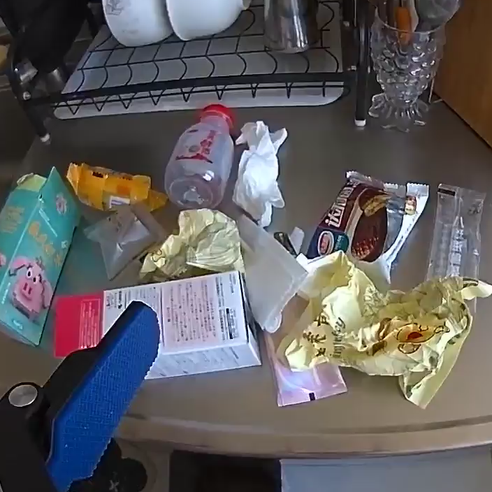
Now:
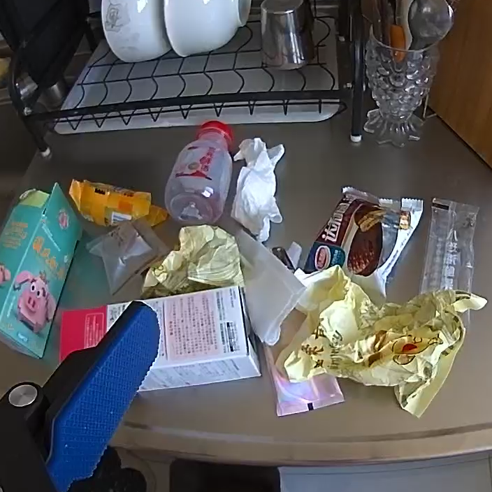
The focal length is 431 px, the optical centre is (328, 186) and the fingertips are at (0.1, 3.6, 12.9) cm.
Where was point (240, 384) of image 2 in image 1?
[240, 373]
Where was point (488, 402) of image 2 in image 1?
out of view
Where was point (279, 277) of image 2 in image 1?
[281, 262]
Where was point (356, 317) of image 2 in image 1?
[360, 304]
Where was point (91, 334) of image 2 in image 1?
[86, 320]
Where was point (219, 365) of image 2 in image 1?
[218, 353]
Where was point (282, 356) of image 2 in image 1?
[283, 344]
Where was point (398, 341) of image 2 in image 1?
[402, 330]
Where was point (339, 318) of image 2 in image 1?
[343, 305]
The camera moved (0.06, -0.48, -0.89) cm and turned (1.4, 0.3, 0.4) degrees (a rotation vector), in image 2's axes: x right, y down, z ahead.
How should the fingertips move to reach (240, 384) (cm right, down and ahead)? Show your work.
In image 1: (240, 373)
Lens distortion: too large to triangulate
Depth ~ 31.4 cm
Right of the camera ~ -7.0 cm
Down from the camera ~ 15.8 cm
Offset = (right, down, depth) - fingertips = (-7.0, 15.8, 31.4) - (0.1, 3.6, 12.9) = (-7.1, 12.2, 18.5) cm
Is that point where the fingertips would close? no
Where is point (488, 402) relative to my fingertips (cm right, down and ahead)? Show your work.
In image 1: out of view, so can't triangulate
Depth ~ 30.0 cm
Right of the camera ~ 13.0 cm
Down from the camera ~ 17.5 cm
Offset = (right, down, depth) - fingertips = (13.0, 17.5, 30.0) - (0.1, 3.6, 12.9) = (12.9, 13.9, 17.1) cm
Is that point where the fingertips would close? no
